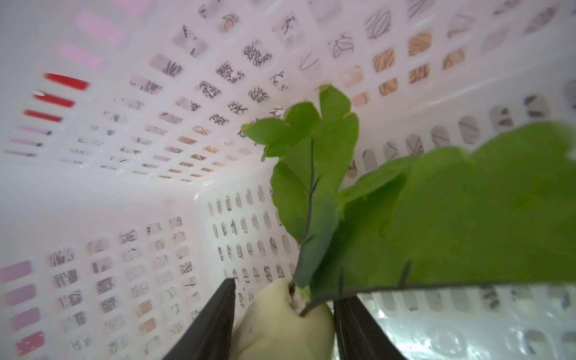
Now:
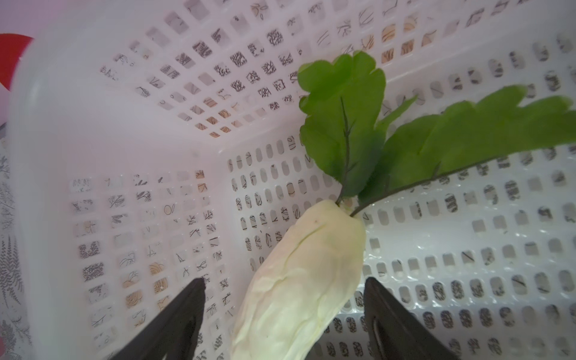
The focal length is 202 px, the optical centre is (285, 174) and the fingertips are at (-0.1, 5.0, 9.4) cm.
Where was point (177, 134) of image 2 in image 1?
[142, 188]
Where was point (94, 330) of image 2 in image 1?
out of view
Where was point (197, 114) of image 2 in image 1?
[159, 165]
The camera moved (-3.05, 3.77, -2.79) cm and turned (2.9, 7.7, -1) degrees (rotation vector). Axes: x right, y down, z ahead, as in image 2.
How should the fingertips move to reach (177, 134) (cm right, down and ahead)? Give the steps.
Match in image 1: (142, 188)
Lens distortion: small
Without the rotation = (142, 188) rotated by (-2.9, -7.7, 1) degrees = (95, 198)
Shift in x = 95 - 177 = -82 px
Pixels from centre = 95 - 285 = -190 px
Depth = (focal length * move right - pixels from centre * move ahead) / shift = (202 * (-3.05) - (-190) * (-2.79)) / (-82) = (-616.1 - 530.1) / (-82) = -1146.2 / (-82) = 14.0 cm
Right of the camera: about -7.5 cm
Down from the camera: about -2.6 cm
Offset = (right, down, depth) - fingertips = (-7.5, -2.6, 14.0) - (-0.1, 5.0, 9.4) = (-7.4, -7.6, 4.6) cm
Would the fingertips close on that exact spot? no
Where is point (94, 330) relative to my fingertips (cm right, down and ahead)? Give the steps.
Match in image 1: out of view, so can't triangulate
Estimated depth: about 9.8 cm
Right of the camera: about -9.2 cm
Down from the camera: about 7.1 cm
Offset = (right, down, depth) - fingertips = (-9.2, 7.1, 9.8) - (-0.1, 5.0, 9.4) = (-9.1, 2.1, 0.4) cm
Would the fingertips close on that exact spot? no
